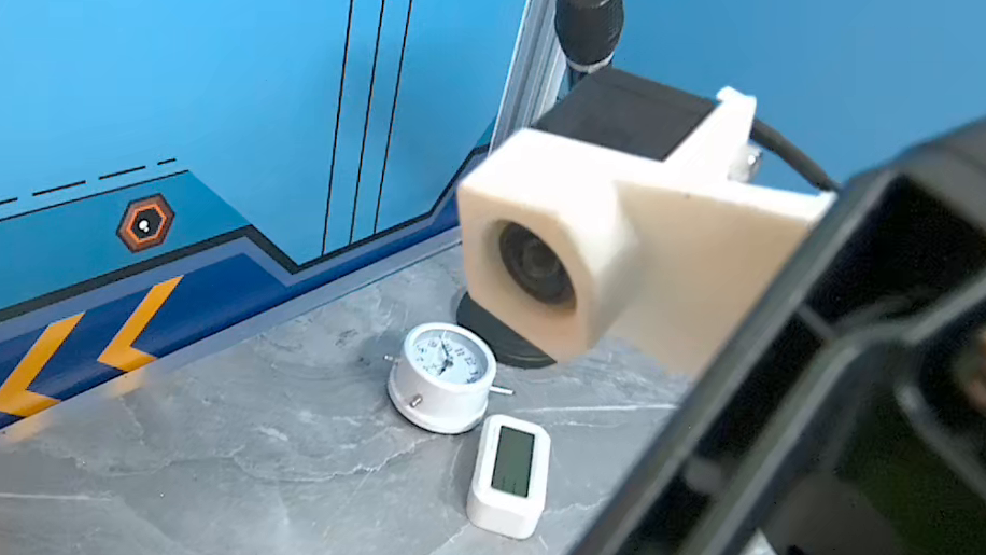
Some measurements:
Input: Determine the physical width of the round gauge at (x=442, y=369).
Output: around 3.3 inches
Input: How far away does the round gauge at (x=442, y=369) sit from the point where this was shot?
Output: around 23.6 inches
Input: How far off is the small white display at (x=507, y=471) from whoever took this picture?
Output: around 21.6 inches
